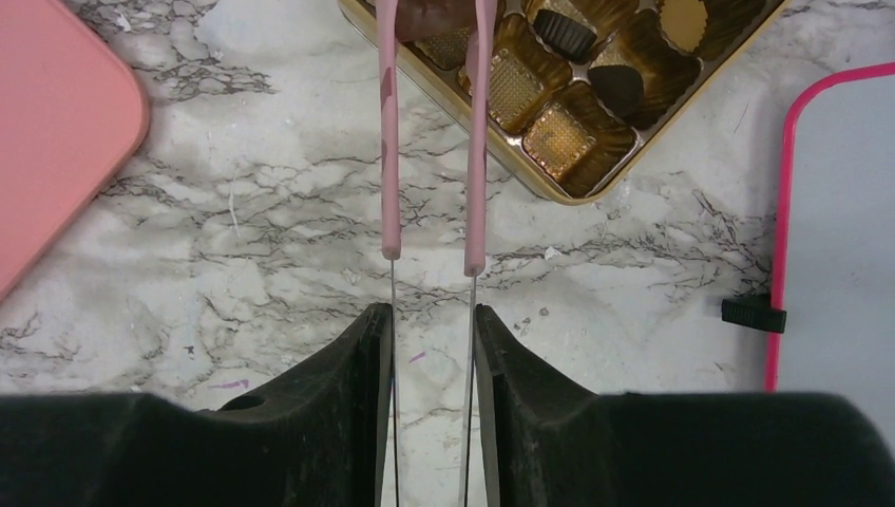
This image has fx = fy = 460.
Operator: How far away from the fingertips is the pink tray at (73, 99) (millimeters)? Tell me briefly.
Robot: roughly 264 millimetres
